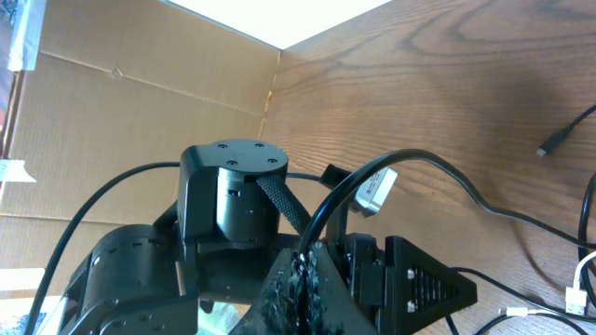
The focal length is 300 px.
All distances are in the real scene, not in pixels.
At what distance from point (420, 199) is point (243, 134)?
0.62 meters

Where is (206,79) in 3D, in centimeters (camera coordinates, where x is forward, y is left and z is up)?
(85.3, 25.1, 24.5)

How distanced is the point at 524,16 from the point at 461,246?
0.941 ft

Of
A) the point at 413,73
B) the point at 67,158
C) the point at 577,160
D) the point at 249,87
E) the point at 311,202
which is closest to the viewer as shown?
the point at 577,160

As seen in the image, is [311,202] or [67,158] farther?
[67,158]

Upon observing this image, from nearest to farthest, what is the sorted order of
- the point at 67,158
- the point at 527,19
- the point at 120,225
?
the point at 527,19
the point at 67,158
the point at 120,225

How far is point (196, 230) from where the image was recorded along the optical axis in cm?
18.6

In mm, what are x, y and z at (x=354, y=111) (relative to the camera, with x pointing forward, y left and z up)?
(593, -116, 108)

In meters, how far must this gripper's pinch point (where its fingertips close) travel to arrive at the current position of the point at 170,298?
0.13

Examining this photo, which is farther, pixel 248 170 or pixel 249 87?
pixel 249 87

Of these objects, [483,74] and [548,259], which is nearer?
[548,259]

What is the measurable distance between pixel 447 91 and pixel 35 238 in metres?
0.93

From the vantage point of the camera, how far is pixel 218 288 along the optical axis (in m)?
0.21

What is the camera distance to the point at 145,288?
18.3 centimetres

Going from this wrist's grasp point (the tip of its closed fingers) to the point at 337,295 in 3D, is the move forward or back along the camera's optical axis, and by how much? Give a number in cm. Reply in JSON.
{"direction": "back", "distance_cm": 3.1}

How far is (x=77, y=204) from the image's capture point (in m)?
0.75

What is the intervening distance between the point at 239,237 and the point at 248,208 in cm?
2.1

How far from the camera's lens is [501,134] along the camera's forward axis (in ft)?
1.17

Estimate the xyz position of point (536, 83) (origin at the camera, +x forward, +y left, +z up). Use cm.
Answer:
(33.4, -27.0, 9.3)

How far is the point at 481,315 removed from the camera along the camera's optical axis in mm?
337

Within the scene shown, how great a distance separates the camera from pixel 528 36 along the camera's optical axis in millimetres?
349

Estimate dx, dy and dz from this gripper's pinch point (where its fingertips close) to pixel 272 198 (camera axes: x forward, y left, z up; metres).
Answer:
(0.087, 0.013, 0.015)

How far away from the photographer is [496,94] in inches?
14.49

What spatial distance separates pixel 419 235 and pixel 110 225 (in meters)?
0.77

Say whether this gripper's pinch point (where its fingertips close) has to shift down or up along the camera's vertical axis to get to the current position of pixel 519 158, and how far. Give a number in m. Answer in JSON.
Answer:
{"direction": "up", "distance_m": 0.043}

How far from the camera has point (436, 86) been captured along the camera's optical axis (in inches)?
17.48

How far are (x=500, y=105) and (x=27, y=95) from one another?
90.9 centimetres
